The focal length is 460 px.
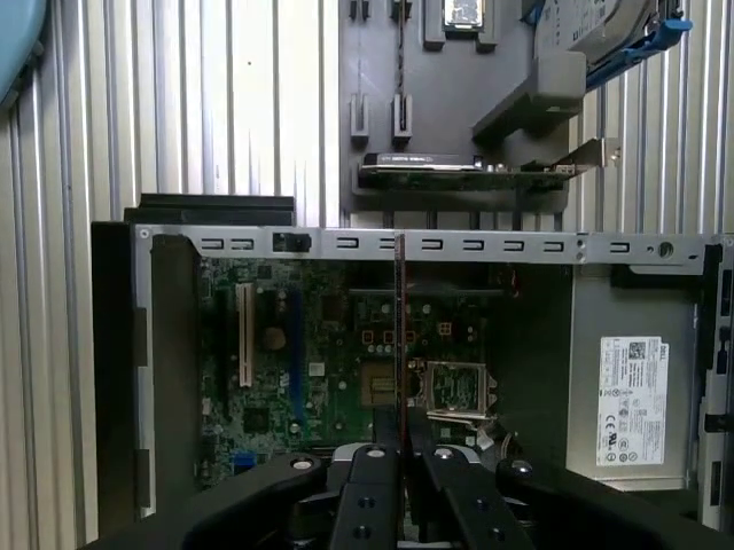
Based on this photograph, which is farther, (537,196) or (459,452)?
(537,196)

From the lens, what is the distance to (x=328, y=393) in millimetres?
398

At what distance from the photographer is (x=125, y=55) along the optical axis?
14.99 inches

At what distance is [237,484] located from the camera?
0.10m

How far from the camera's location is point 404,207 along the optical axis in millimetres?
402

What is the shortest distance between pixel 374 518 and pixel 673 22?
300 millimetres

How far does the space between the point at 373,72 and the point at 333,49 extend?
4.1 centimetres

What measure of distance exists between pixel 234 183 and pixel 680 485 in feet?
1.28

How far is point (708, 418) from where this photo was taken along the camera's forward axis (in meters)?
0.26

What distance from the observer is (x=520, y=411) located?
334 millimetres

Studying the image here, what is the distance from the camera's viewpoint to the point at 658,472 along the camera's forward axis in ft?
0.89

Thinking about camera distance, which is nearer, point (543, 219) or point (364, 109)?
point (364, 109)

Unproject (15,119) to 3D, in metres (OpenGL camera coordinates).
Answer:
(-0.297, 0.136, -0.378)

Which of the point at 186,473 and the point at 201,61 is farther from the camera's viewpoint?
the point at 201,61

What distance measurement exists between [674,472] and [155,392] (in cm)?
30.8

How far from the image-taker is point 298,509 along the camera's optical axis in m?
0.10

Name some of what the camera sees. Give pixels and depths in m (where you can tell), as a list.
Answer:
- motherboard (321, 367): 0.396 m
- ram (398, 332)

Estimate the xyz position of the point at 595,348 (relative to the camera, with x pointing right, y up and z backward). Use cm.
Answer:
(13.3, -4.0, -26.4)
